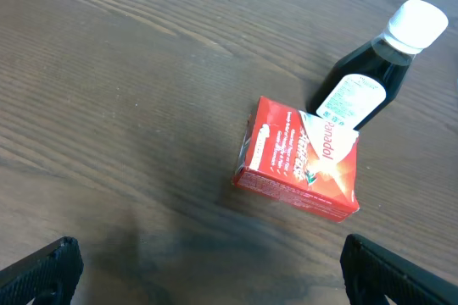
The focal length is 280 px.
fingertip-to-red Panadol box @ (299, 161) distance (cm) = 12.6
left or right from the gripper to the white cap @ (417, 24) = right
Up or down in image to aim the jaws at the white cap @ (417, 24) = up
the white cap @ (417, 24) z distance from camera (cm) = 17.4
